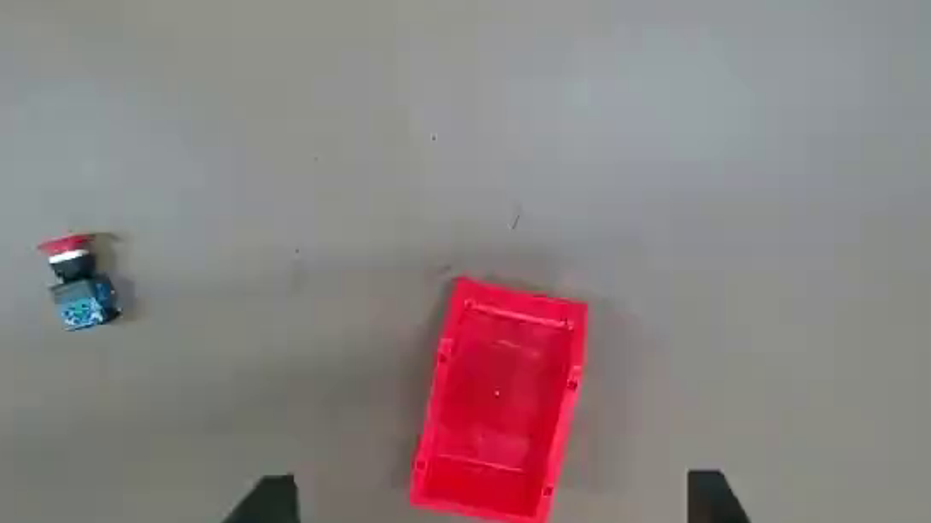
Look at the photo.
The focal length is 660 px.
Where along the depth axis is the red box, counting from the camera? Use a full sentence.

Seen from the camera, the red box lies at a depth of 56.9 cm.

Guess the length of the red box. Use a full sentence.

The longest side of the red box is approximately 17.8 cm.

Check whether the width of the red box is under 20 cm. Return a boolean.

True

